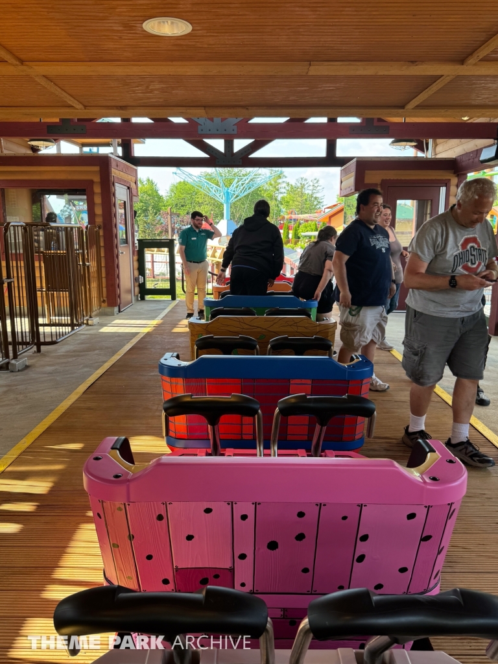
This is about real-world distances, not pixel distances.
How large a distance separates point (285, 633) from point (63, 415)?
305 cm

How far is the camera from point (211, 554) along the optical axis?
3.60 ft

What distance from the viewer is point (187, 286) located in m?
8.15

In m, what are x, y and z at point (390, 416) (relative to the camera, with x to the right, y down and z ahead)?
(1.07, 0.64, 3.81)

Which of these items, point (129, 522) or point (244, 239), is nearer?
point (129, 522)

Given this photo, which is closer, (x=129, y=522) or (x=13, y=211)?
(x=129, y=522)

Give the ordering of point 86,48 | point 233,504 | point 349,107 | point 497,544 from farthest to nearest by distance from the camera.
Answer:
point 349,107, point 86,48, point 497,544, point 233,504

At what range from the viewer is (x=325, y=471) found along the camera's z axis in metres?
1.00

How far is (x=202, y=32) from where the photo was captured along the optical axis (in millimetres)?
2523

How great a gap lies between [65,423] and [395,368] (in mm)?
3301

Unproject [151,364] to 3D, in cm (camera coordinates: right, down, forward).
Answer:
(-104, 34, 536)

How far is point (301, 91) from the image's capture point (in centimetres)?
361

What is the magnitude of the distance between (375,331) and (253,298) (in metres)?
0.98

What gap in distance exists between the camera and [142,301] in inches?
423

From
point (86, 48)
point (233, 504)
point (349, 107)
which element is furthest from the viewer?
point (349, 107)

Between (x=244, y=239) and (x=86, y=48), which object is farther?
(x=244, y=239)

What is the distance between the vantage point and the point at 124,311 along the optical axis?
9.31 meters

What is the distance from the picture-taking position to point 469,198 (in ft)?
8.64

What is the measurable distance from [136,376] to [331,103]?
2987 millimetres

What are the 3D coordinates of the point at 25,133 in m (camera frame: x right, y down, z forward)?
(-3.12, -2.77, 7.02)

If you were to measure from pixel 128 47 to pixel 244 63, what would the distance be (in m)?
0.68

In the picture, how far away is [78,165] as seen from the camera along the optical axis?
866 centimetres

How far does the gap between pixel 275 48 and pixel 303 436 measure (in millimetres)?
2083
